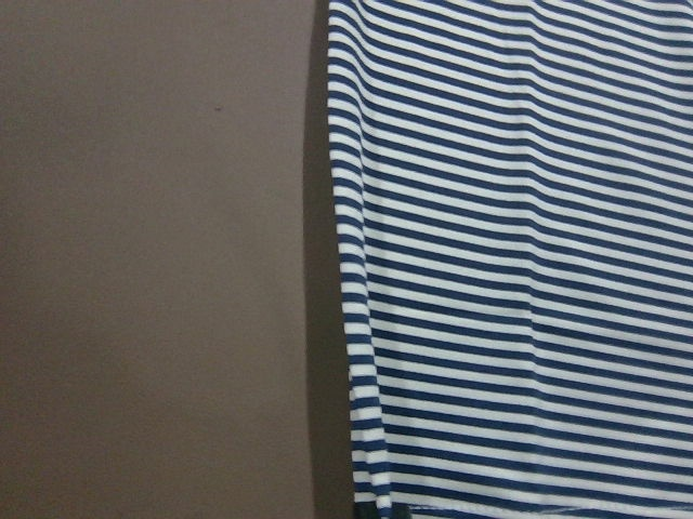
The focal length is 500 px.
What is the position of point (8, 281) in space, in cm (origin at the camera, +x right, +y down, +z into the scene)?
(-10.8, 0.6, 15.9)

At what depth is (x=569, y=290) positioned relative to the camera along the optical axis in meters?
0.198

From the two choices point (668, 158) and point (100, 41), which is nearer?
point (100, 41)

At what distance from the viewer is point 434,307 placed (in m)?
0.183

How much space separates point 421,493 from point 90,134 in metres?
0.164

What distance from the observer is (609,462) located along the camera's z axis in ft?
0.615

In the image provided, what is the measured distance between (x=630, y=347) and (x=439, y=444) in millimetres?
90

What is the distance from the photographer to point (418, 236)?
187 mm

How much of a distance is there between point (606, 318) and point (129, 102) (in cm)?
19.6

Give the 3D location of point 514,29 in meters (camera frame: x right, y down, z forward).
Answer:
(0.071, -0.098, 0.211)

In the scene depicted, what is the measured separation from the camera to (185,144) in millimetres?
175

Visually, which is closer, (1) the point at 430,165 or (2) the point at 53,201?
(2) the point at 53,201

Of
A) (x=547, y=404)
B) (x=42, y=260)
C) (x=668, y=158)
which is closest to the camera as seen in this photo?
(x=42, y=260)

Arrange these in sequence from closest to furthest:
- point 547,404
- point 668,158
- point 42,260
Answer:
point 42,260
point 547,404
point 668,158

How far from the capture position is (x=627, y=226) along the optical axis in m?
0.209

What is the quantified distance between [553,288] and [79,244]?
0.564 ft

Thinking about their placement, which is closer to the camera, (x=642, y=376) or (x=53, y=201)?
(x=53, y=201)

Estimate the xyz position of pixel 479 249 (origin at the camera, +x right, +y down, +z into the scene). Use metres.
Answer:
(0.050, -0.005, 0.192)

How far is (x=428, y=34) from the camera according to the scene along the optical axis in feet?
0.669

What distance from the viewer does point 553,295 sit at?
0.196 meters

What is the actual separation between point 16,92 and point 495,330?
7.31 inches

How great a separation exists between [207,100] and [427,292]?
0.342 feet

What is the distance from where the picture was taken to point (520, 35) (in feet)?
0.693
